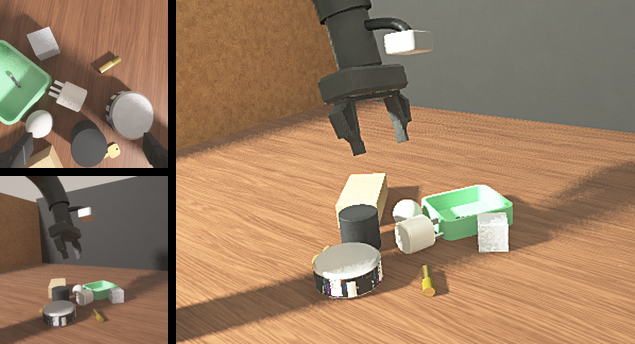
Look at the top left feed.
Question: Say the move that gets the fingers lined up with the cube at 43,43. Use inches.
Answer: Left by 3.0 inches and up by 3.2 inches

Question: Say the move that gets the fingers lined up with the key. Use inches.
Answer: Right by 1.7 inches and down by 4.6 inches

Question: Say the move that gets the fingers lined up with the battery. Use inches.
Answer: Right by 1.6 inches and up by 1.7 inches

